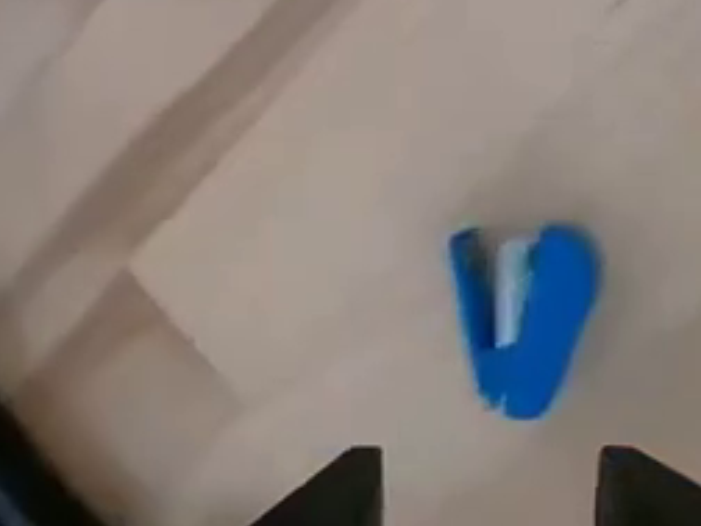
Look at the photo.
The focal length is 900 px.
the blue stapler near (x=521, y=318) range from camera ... 17 cm
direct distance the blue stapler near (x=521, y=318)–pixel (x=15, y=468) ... 13 cm
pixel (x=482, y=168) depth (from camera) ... 18 cm
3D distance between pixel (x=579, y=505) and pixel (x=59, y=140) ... 14 cm
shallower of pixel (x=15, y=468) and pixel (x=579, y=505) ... Pixel (x=579, y=505)
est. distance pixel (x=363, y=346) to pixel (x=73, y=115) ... 9 cm
